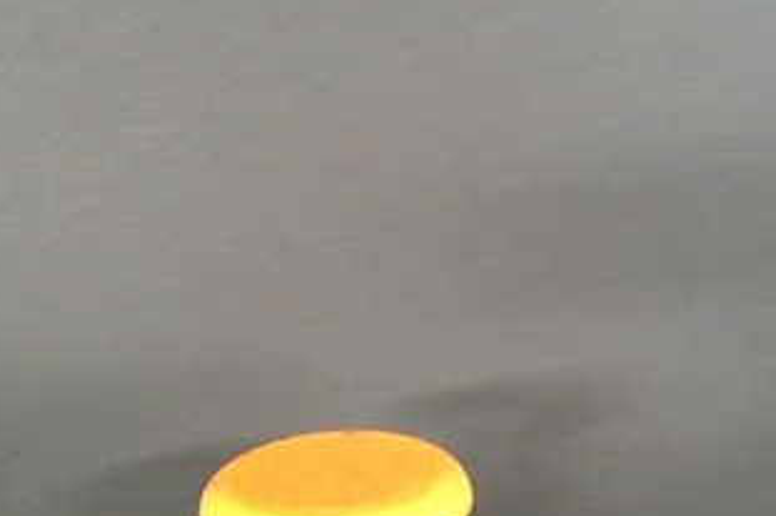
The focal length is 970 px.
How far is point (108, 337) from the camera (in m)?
0.197
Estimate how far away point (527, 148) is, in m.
0.195
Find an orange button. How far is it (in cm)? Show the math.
Location: (333, 507)
Opposite edges: (200, 507), (470, 507)
Size in the image = 470 − 200 = 270 px
Physical size ≈ 3.9 cm
Distance from the camera = focal length × physical size ÷ size in the image = 970 × 3.9 ÷ 270 = 14.0 cm
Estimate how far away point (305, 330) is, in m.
0.200
